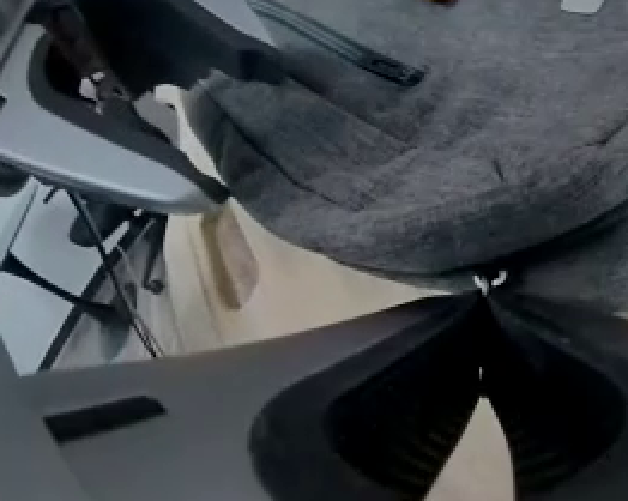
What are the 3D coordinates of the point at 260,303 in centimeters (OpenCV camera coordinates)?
(-3.0, 2.9, 22.3)

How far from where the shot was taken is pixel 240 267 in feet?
0.825

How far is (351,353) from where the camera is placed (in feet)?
0.279

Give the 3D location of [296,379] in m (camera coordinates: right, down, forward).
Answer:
(-0.004, 0.024, 0.075)

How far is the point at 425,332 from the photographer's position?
9.3 cm

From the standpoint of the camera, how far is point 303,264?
0.690ft

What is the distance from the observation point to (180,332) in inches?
10.65

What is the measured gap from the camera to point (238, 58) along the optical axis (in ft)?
0.433

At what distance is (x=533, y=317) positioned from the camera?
8.5 cm

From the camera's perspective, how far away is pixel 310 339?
0.091 metres

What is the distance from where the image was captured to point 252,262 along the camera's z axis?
0.801 ft
